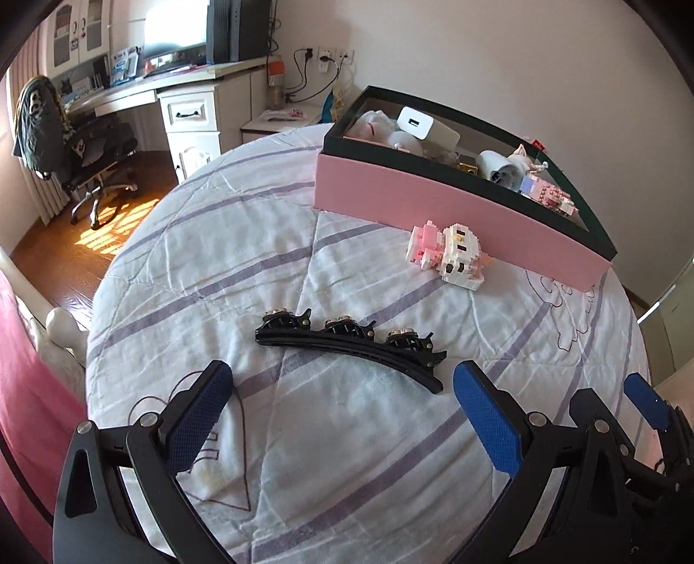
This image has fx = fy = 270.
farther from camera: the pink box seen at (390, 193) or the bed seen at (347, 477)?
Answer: The pink box.
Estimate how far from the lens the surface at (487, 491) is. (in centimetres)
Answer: Approx. 8.6 cm.
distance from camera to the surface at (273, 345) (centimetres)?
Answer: Approx. 12.1 cm.
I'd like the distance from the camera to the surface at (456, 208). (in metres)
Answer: Approx. 0.168 m.
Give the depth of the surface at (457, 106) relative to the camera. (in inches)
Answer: Approx. 38.7 in.
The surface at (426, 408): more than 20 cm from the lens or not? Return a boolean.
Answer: False
